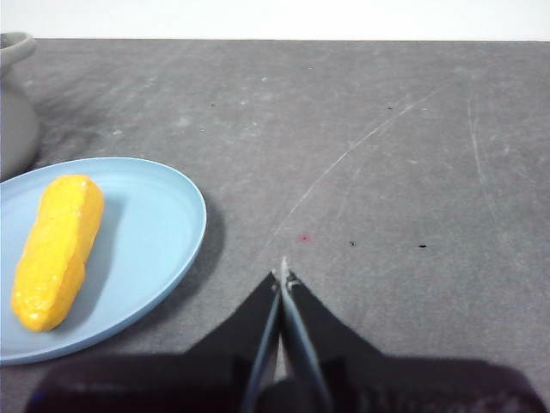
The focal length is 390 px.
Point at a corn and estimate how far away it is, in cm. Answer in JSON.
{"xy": [50, 271], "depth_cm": 23.2}
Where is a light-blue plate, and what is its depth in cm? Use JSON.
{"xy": [153, 223], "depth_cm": 31.1}
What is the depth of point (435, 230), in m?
0.304
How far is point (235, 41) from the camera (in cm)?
70.3
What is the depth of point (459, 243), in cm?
29.1
